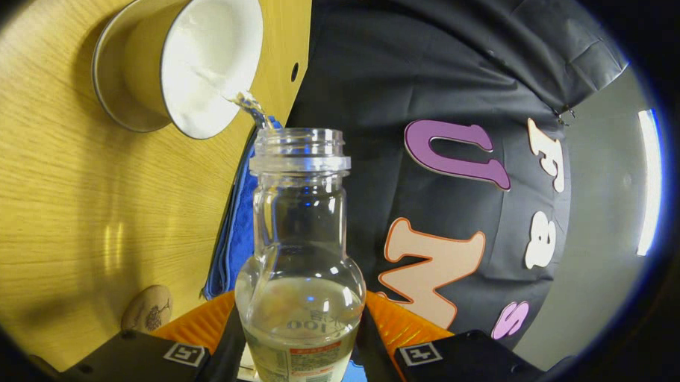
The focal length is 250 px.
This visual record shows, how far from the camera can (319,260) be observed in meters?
0.10

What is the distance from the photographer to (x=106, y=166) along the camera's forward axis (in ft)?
0.30

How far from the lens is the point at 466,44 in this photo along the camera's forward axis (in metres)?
0.69

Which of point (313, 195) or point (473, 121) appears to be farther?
point (473, 121)

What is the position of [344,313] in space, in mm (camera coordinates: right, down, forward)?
(4, 63, 95)

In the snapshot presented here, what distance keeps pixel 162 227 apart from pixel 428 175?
63.8cm

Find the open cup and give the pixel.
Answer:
(210, 60)

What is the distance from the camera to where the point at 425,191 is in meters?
0.64

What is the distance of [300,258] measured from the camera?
95 mm

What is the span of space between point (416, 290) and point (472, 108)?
0.70 metres

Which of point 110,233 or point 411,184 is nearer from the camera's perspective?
point 110,233

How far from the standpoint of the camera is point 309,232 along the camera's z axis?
9.5cm

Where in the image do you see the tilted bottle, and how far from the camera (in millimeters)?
[302, 268], 94 millimeters

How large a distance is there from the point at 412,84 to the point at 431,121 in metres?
0.18

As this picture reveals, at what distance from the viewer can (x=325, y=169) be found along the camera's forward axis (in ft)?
0.30

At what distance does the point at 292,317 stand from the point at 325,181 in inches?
2.61

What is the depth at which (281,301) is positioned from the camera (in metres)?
0.09

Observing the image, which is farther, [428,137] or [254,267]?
[428,137]

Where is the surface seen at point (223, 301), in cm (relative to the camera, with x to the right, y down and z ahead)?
(-6.3, 7.2, 11.0)

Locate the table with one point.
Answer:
(49, 209)
